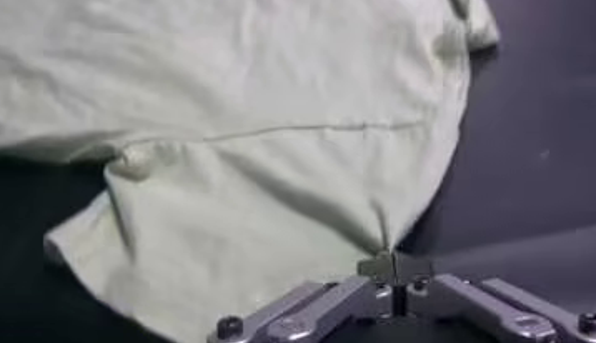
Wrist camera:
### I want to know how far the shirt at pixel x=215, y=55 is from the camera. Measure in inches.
15.8

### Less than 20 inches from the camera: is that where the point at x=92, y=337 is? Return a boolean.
True

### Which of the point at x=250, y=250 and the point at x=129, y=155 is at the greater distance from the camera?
point at x=129, y=155

